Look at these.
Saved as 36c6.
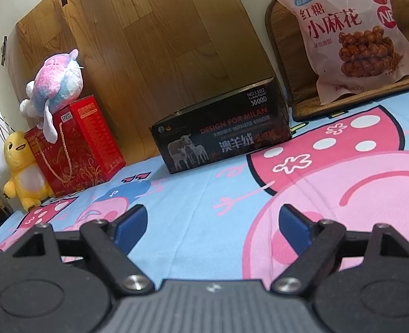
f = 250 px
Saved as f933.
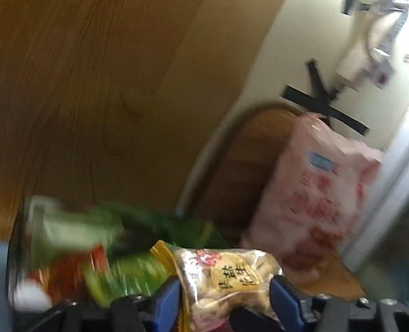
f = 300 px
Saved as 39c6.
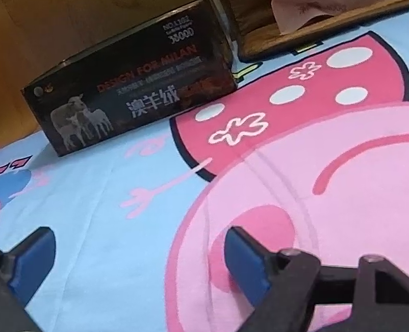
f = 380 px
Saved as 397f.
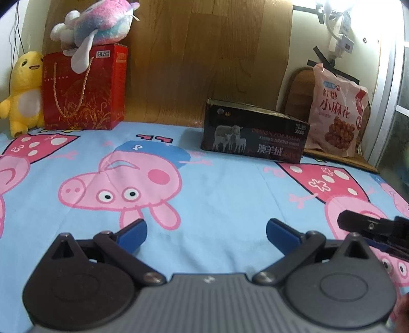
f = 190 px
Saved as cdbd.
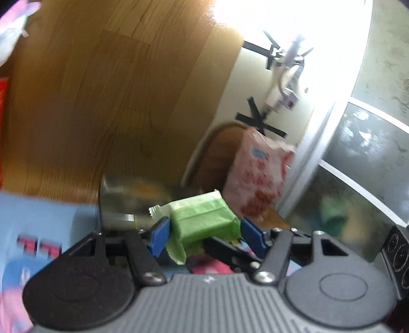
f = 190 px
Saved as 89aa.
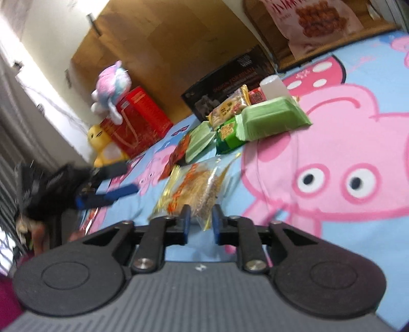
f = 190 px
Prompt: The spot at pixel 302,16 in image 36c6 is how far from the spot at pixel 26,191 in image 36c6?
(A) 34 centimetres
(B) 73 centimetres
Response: B

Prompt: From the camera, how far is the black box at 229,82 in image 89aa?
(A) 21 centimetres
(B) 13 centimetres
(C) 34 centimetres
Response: C

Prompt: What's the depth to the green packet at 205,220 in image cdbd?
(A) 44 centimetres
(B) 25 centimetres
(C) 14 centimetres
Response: C

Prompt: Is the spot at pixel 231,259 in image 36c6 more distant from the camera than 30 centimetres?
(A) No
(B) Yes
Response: A

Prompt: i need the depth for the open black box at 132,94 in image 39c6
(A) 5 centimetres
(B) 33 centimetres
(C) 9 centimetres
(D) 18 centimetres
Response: B

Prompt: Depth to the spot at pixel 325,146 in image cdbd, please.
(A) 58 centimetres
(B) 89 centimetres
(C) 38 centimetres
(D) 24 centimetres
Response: A

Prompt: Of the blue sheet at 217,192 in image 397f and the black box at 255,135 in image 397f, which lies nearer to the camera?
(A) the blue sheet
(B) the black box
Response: A

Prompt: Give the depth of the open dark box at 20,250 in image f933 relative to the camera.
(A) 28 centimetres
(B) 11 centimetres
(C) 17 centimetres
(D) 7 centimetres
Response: C

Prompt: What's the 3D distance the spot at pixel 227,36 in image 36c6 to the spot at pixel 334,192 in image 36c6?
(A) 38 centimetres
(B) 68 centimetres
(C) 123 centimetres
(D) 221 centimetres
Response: A

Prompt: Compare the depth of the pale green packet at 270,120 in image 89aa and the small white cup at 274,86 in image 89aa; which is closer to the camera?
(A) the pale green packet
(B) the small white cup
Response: A

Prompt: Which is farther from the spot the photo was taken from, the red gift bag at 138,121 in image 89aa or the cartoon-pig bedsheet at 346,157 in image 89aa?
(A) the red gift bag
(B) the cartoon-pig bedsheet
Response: A

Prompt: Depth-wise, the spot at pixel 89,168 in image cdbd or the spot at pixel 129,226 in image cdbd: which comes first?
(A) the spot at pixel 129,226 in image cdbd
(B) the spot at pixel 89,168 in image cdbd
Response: A

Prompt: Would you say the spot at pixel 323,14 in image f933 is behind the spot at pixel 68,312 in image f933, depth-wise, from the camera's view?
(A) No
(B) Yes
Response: B

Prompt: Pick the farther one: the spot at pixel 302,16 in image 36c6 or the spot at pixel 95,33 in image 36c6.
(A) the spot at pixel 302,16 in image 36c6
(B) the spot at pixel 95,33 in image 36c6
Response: B

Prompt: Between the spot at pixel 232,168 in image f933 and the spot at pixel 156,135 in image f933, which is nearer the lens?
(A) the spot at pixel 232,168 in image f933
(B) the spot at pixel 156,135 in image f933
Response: B

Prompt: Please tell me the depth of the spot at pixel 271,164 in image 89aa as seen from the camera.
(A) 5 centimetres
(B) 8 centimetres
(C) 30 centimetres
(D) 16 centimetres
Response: D

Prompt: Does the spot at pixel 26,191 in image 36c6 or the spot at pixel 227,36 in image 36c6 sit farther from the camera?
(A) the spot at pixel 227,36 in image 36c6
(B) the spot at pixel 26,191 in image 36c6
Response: B

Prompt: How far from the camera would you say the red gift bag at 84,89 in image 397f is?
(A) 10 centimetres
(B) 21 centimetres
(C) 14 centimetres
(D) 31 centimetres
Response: D

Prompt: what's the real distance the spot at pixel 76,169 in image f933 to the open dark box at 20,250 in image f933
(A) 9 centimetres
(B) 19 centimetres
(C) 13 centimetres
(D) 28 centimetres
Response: C

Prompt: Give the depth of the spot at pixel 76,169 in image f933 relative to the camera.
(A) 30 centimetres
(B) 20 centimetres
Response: A

